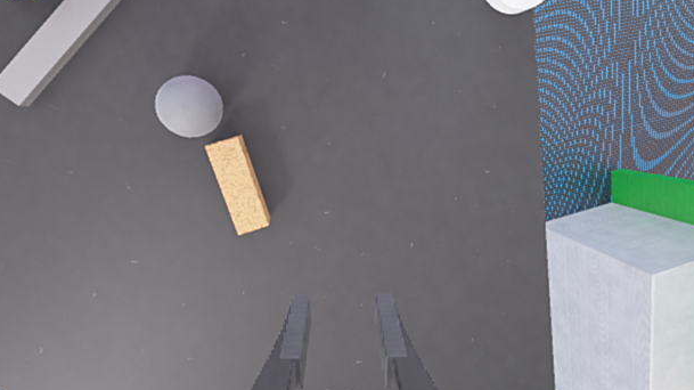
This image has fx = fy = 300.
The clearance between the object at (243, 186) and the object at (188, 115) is 1.0 centimetres.
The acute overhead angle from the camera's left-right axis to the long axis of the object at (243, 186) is 75°.
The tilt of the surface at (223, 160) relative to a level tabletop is 0°.
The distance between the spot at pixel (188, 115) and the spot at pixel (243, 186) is 8.5 centimetres.
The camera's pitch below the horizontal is 71°.
